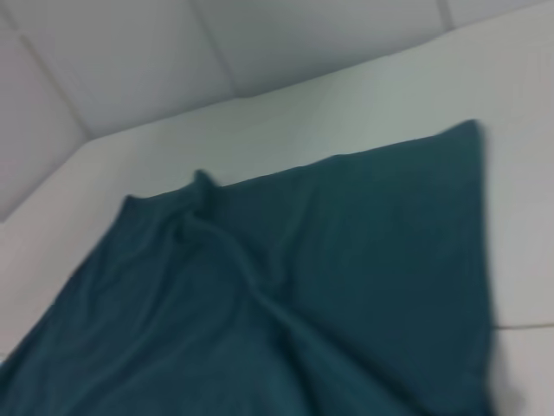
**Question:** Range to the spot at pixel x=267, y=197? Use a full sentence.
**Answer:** Measured from the camera, the spot at pixel x=267, y=197 is 62cm away.

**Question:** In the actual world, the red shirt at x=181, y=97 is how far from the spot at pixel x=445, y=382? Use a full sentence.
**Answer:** This photo doesn't show any red shirt.

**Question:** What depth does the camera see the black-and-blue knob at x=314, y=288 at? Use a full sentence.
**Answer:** There isn't a black-and-blue knob in this view.

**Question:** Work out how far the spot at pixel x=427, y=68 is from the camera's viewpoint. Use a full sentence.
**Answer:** The camera sees the spot at pixel x=427, y=68 at a depth of 75cm.

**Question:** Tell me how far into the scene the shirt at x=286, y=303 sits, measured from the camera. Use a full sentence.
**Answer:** The shirt at x=286, y=303 is at a depth of 46cm.

